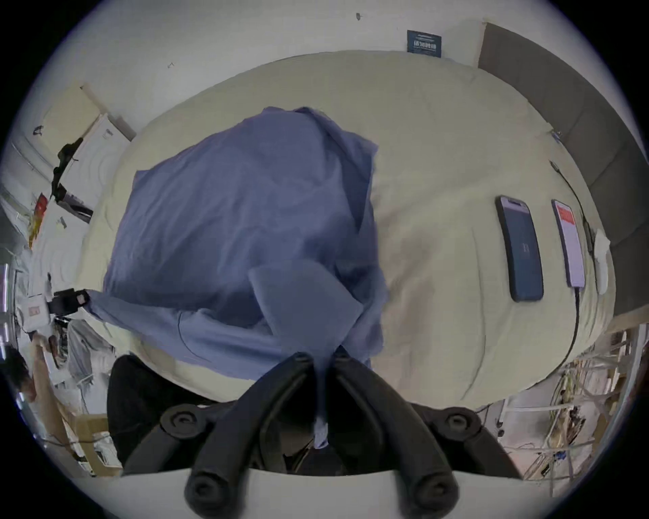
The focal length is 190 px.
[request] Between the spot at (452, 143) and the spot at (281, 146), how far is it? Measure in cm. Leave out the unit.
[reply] 27.1
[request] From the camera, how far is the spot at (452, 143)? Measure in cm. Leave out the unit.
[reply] 23.1
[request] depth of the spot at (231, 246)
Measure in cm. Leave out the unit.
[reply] 22.7
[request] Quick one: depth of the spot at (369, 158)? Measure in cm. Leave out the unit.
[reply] 20.5
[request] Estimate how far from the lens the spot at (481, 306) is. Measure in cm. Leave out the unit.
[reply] 16.7
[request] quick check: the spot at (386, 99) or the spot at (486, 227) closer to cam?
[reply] spot at (486, 227)
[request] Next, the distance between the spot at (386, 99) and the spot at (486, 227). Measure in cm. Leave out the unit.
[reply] 31.0
